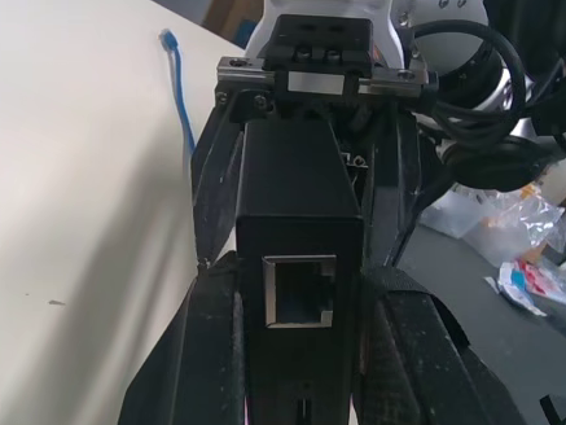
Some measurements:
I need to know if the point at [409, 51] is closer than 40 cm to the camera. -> Yes.
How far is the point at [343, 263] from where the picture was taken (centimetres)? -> 8.4 cm.
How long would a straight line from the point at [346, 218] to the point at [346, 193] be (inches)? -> 0.3 in.
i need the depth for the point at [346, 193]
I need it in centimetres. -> 8.8 cm.
